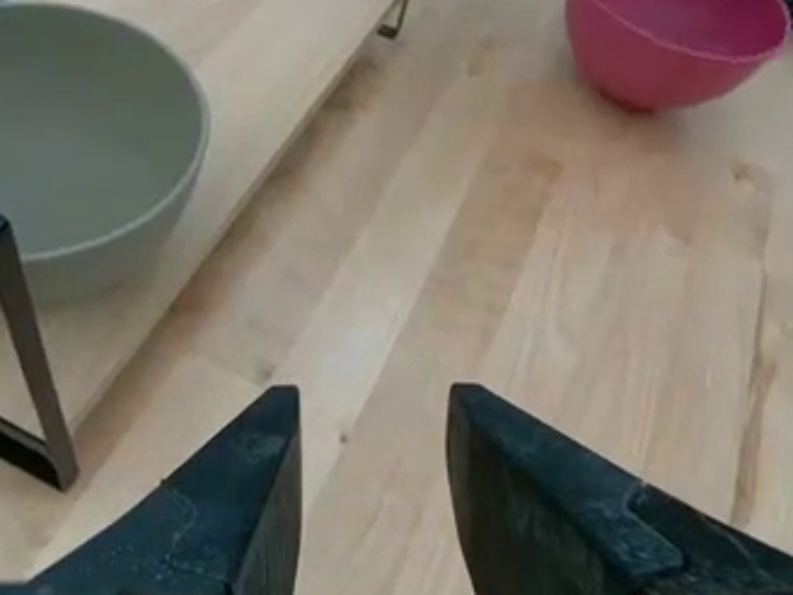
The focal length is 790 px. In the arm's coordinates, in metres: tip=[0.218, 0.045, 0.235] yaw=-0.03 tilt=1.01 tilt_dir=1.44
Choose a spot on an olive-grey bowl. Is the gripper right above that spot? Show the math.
Olive-grey bowl: at (22, 97)
Spot straight below the gripper: below the image
Offset right in the image ≈ -0.123 m
Offset up in the image ≈ 0.239 m
Image right, in the arm's axes = (cos(yaw), sin(yaw)) = (cos(-0.03), sin(-0.03)) = (1.000, -0.030)
Image up, in the arm's axes = (-sin(yaw), cos(yaw)) = (0.030, 1.000)
Move = offset right · image right + offset up · image up = -0.123 · (1.000, -0.030) + 0.239 · (0.030, 1.000) = (-0.116, 0.243) m
New position = tip + move = (0.218, 0.045) + (-0.116, 0.243) = (0.102, 0.288) m
Distance to move = √((-0.116)² + 0.243²) = 0.269 m
Lined up (within 0.02 m)? 0.269 ≥ 0.02, so no
